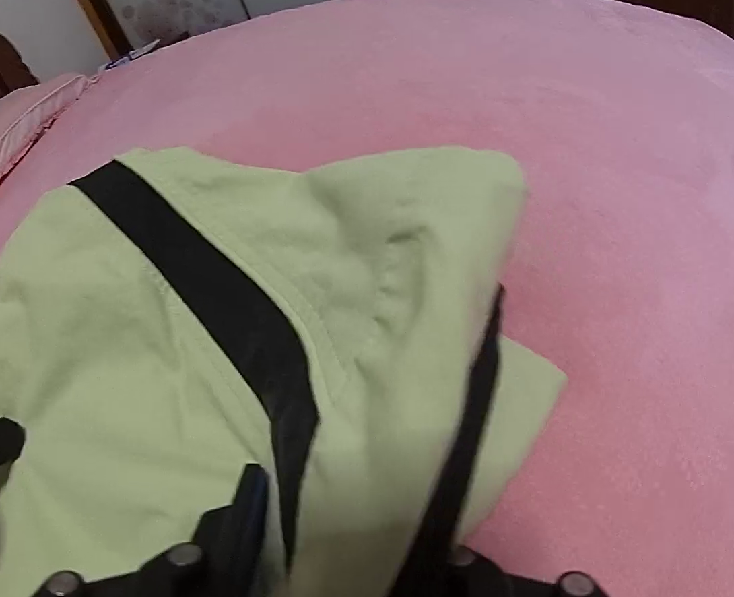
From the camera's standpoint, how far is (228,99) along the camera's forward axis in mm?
407

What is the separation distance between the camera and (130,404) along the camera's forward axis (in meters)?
0.14

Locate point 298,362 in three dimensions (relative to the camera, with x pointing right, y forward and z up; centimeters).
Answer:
(-2.2, 13.3, -2.1)

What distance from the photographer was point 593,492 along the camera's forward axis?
0.11m

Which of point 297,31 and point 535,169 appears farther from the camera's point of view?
point 297,31

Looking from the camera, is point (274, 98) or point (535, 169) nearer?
point (535, 169)

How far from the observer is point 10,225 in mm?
384

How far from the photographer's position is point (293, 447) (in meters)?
0.12

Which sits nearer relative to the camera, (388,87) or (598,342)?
(598,342)

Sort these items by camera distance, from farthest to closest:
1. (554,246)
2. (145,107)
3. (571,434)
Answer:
(145,107), (554,246), (571,434)

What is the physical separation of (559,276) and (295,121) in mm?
249

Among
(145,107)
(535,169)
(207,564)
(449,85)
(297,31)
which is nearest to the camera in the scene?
(207,564)

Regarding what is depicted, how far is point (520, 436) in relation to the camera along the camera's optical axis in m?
0.12

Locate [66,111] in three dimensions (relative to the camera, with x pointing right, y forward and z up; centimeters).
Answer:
(-71.9, 75.9, 51.7)

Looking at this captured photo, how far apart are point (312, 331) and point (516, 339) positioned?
3.12 inches

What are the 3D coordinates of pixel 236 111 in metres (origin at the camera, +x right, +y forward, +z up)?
(-0.124, 0.373, 0.194)

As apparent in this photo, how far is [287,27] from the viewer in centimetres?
62.9

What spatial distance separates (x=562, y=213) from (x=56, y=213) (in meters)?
0.27

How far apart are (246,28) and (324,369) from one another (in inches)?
35.34

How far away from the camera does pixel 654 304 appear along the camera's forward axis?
152 mm

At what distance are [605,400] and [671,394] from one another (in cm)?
3.2

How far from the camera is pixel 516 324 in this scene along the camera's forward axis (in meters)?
0.16

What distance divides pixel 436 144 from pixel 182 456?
0.760 ft
